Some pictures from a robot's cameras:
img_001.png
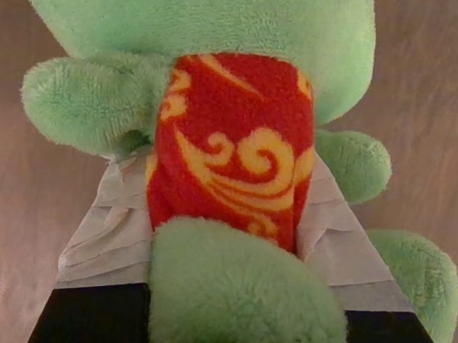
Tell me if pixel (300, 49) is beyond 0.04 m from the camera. yes
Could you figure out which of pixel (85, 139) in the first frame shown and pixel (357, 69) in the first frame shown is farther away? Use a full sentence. Out of pixel (85, 139) in the first frame shown and pixel (357, 69) in the first frame shown, the one further from the camera is pixel (357, 69) in the first frame shown.
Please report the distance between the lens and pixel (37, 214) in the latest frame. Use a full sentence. Pixel (37, 214) in the latest frame appears at a camera distance of 0.643 m.
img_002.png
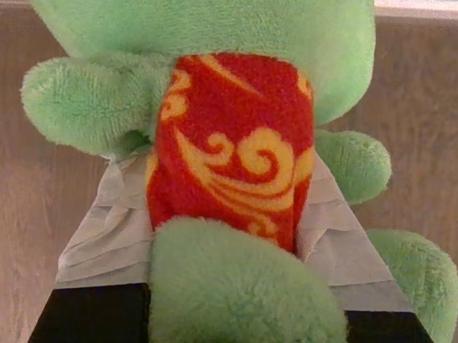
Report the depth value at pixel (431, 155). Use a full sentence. The estimated depth of pixel (431, 155) from the camera is 0.846 m.
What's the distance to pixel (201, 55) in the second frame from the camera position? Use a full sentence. In camera coordinates, pixel (201, 55) in the second frame has a depth of 0.083 m.
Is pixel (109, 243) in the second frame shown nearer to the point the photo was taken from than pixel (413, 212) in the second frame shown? yes
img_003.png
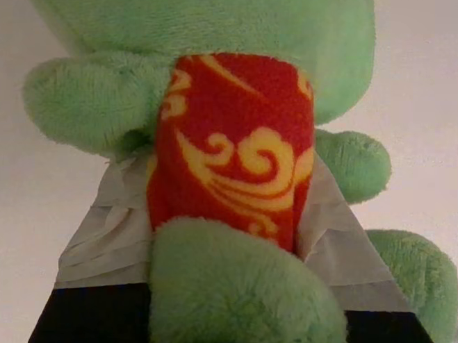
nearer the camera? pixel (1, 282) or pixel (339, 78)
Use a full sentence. Of pixel (339, 78) and pixel (1, 282), the one nearer the lens is pixel (339, 78).
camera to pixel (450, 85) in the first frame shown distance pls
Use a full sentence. Pixel (450, 85) in the first frame shown appears at a camera distance of 0.819 m.
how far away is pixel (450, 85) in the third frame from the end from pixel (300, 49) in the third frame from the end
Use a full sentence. The Euclidean distance from pixel (300, 49) in the third frame from the end to pixel (450, 85) in the third frame from the end measures 0.817 m.
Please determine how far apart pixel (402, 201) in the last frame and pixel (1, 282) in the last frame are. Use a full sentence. The distance separating pixel (402, 201) in the last frame and pixel (1, 282) in the last frame is roughly 0.248 m.
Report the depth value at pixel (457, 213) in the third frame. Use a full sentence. The depth of pixel (457, 213) in the third frame is 0.310 m.
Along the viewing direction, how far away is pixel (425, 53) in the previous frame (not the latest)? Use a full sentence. From where the picture was taken, pixel (425, 53) in the previous frame (not the latest) is about 0.815 m away.
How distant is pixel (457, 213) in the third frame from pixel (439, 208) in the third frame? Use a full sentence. The Euclidean distance from pixel (439, 208) in the third frame to pixel (457, 213) in the third frame measures 0.012 m.
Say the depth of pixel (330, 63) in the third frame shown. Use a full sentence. Pixel (330, 63) in the third frame shown sits 0.123 m from the camera.
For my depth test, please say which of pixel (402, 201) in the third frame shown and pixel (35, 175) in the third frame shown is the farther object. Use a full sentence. As for pixel (402, 201) in the third frame shown and pixel (35, 175) in the third frame shown, the farther away is pixel (402, 201) in the third frame shown.
